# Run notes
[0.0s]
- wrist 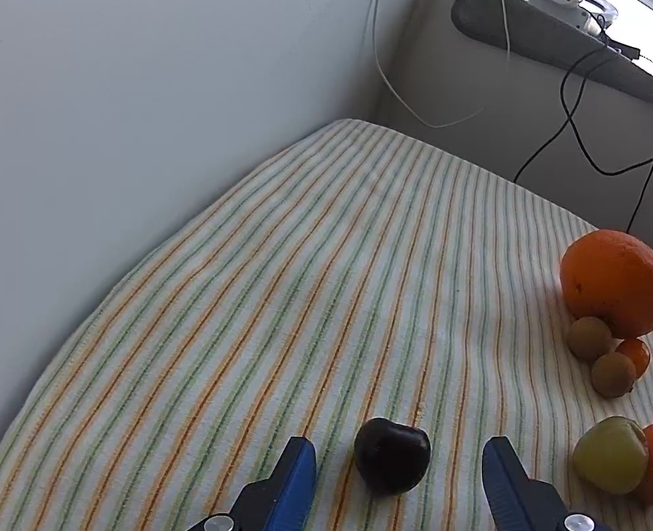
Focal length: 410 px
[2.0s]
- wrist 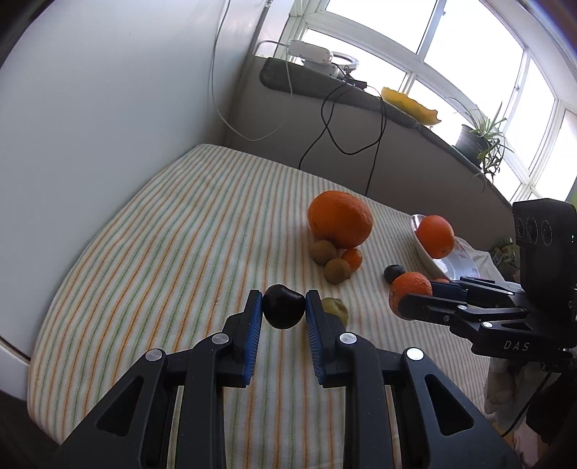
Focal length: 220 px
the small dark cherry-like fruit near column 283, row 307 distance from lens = 118 mm.
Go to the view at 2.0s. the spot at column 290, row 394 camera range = 124 mm.
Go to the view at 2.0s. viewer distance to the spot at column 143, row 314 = 131 mm.
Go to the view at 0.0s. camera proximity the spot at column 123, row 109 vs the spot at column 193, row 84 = The spot at column 123, row 109.
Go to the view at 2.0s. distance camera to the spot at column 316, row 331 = 88 mm.
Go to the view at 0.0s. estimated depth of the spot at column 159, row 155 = 176 mm.
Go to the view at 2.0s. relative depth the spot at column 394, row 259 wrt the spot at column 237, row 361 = 210 mm.
